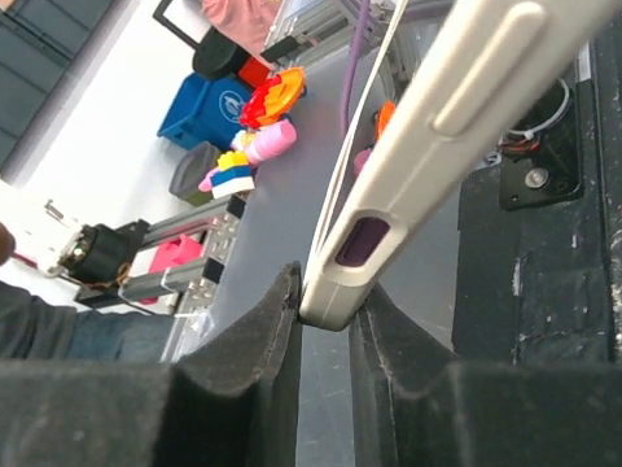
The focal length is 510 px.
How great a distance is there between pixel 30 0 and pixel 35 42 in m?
0.175

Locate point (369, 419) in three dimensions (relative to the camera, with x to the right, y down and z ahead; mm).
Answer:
(7, 22, 62)

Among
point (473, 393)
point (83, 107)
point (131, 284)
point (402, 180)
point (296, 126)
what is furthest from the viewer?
point (83, 107)

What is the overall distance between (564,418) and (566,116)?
1.524 ft

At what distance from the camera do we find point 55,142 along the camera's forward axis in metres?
2.091

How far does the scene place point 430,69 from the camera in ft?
0.209

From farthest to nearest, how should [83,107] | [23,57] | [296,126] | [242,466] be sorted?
[83,107] → [23,57] → [296,126] → [242,466]

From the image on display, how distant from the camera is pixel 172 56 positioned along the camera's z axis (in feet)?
8.404

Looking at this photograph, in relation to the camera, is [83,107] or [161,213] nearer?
[83,107]

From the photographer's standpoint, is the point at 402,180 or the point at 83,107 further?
the point at 83,107

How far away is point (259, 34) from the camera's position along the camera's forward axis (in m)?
1.297

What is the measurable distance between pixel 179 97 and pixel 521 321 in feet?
7.712

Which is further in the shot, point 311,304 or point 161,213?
point 161,213

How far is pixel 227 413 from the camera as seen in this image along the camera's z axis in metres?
0.044

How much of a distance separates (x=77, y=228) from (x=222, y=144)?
1444 millimetres

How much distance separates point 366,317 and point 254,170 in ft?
2.399

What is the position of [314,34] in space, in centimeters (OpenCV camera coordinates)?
(0.6, -36.6, 91.7)

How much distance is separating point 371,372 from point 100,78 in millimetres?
2499

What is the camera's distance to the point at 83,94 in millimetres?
2208

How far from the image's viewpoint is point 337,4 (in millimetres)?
736

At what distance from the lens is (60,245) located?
2.977 ft

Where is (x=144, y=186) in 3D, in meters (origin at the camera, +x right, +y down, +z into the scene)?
(-0.760, -0.218, 2.350)

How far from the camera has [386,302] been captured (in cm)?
11.0
